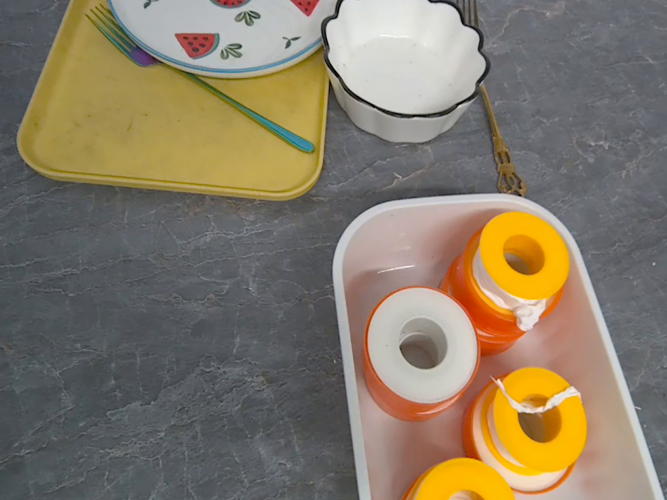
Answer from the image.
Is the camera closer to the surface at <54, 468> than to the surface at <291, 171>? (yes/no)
yes

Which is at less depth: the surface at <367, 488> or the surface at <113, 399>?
the surface at <367, 488>

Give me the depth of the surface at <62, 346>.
approximately 319 millimetres

